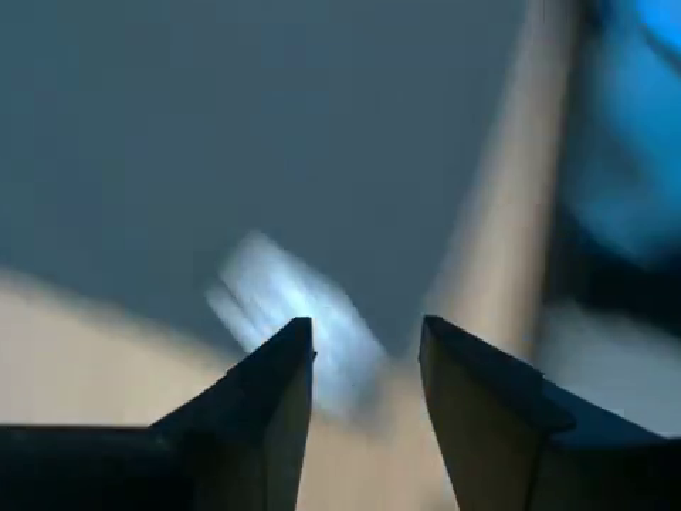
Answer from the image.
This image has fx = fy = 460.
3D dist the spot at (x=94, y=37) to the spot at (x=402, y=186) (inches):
5.6
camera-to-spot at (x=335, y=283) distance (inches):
7.8
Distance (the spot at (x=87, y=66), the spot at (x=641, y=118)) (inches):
9.4
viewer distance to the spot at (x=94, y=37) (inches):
7.1
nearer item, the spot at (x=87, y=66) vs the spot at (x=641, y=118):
spot at (x=87, y=66)
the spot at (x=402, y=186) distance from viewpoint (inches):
7.9
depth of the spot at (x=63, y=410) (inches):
7.2
